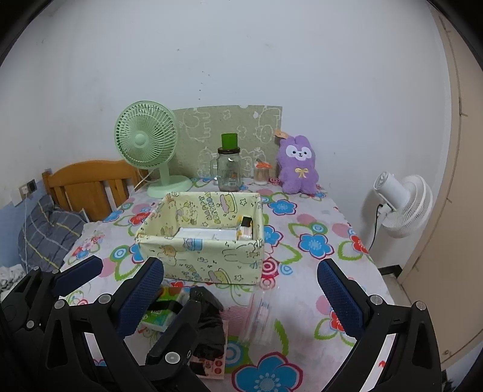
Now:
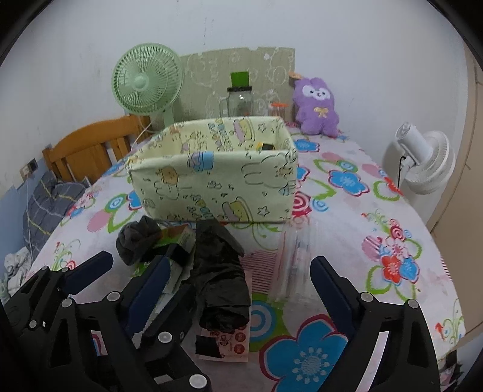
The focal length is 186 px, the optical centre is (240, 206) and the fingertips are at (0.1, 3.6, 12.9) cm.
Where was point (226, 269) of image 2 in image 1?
[209, 321]
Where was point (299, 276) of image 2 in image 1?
[259, 327]
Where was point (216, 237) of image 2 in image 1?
[204, 300]
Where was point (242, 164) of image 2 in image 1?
[223, 249]
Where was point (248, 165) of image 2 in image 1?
[226, 250]
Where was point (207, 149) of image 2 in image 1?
[198, 218]
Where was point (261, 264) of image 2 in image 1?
[235, 315]
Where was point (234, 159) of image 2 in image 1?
[216, 246]
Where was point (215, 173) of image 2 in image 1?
[203, 253]
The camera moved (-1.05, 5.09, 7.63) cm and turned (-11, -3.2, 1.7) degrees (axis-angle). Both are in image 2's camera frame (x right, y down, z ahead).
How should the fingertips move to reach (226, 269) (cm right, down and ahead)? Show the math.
Match in image 1: (209, 321)
Lens distortion: too large to triangulate
Estimated depth ≈ 14.3 cm
Right of the camera ≈ -1.1 cm
Down from the camera ≈ 5.1 cm
Offset = (right, down, depth) - fingertips = (-1.1, 5.1, 14.3) - (0.1, 3.6, 12.9) = (-1.2, 1.5, 1.4) cm
Is that point where the fingertips would close? maybe
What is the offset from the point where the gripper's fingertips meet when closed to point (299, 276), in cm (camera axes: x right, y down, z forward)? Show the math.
Match in image 1: (259, 327)
Lens distortion: significant, but it mostly cancels in the depth
Without the rotation = (259, 327) rotated by (11, 3.2, -1.7) degrees = (270, 281)
Parallax in x = 270 - 299 = -29 px
Pixels from centre = 270 - 240 = 30 px
Depth = (focal length × move right - pixels from centre × move ahead) / parallax = (186 × (-1.05) - 30 × 7.63) / (-29) = (-195.3 - 228.9) / (-29) = -424.2 / (-29) = 14.6 cm
Right of the camera ≈ 5.1 cm
Down from the camera ≈ 6.0 cm
Offset = (right, down, depth) - fingertips = (5.1, 6.0, 14.6) - (0.1, 3.6, 12.9) = (5.0, 2.4, 1.7) cm
Is that point where the fingertips would close? no
